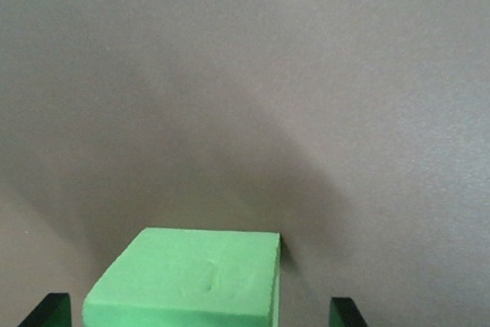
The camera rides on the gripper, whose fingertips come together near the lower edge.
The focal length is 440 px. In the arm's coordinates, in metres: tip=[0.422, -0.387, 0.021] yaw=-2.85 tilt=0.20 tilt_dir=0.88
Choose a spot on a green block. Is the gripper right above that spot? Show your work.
Green block: at (190, 284)
Going straight down, the gripper lands at: (201, 318)
Offset right in the image ≈ 0.002 m
Offset up in the image ≈ 0.025 m
Image right, in the arm's axes = (cos(yaw), sin(yaw)) = (cos(-2.85), sin(-2.85)) = (-0.958, -0.287)
Image up, in the arm's axes = (-sin(yaw), cos(yaw)) = (0.287, -0.958)
Move = offset right × image right + offset up × image up = 0.002 × (-0.958, -0.287) + 0.025 × (0.287, -0.958) = (0.005, -0.025) m
New position = tip + move = (0.422, -0.387) + (0.005, -0.025) = (0.427, -0.412) m
Distance to move = √(0.005² + (-0.025)²) = 0.025 m
Lined up (within 0.02 m)? 0.025 ≥ 0.02, so no
